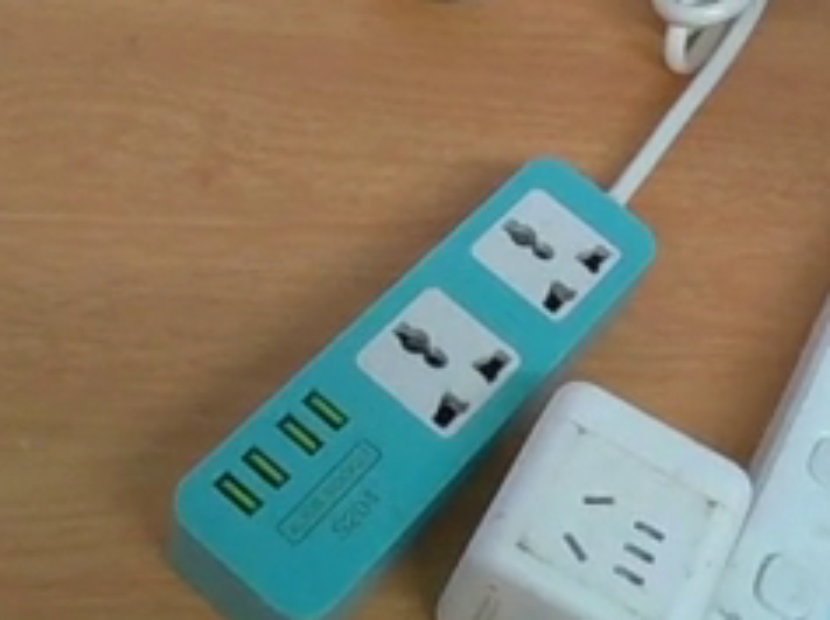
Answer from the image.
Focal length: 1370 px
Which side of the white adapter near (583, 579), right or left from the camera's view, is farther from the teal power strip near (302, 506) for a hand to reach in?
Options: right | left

right

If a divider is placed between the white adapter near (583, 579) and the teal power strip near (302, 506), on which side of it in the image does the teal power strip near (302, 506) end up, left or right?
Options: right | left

left

